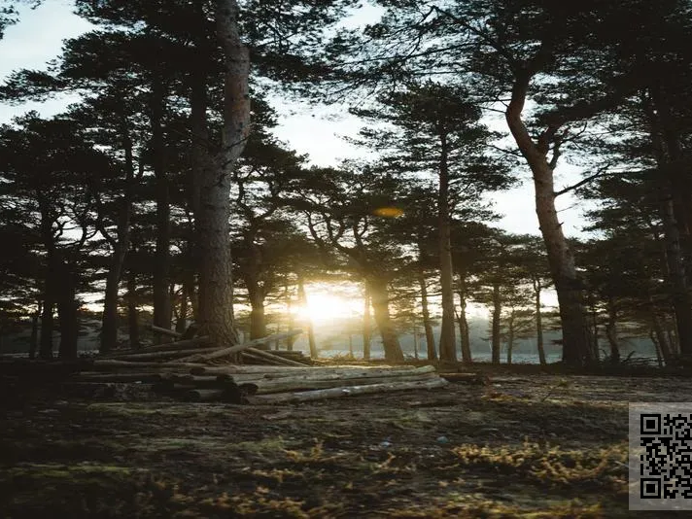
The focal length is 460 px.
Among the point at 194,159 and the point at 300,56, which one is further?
the point at 194,159

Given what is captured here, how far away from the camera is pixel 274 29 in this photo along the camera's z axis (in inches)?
482

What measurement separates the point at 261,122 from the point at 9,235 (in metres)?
15.6

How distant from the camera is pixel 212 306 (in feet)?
33.4

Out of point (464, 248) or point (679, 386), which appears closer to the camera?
point (679, 386)

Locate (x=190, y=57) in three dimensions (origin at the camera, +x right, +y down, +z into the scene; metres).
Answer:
(-4.48, -5.81, 13.41)

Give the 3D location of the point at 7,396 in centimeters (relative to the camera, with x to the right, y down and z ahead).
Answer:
(-469, 189, 651)

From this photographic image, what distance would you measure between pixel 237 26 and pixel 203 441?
428 inches

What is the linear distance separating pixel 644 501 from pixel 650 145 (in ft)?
58.2

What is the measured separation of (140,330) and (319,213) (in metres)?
29.0

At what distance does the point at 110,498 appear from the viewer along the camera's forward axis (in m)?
2.65

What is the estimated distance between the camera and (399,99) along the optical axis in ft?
52.8

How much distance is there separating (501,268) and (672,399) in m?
23.3

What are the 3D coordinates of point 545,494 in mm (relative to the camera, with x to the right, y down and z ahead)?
(1206, 1416, 2760)

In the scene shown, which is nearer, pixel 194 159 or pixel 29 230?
pixel 194 159

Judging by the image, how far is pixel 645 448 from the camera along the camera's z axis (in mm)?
3597

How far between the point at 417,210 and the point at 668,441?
64.5ft

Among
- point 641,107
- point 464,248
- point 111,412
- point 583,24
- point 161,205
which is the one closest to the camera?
point 111,412

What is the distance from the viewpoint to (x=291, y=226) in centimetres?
2559

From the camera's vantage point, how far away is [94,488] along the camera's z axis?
9.12ft

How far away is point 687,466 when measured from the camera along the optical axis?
2.99 m

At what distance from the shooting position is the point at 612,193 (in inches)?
592

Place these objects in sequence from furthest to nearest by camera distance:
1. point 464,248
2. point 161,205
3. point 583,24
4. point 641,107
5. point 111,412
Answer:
point 464,248 > point 161,205 > point 641,107 > point 583,24 > point 111,412
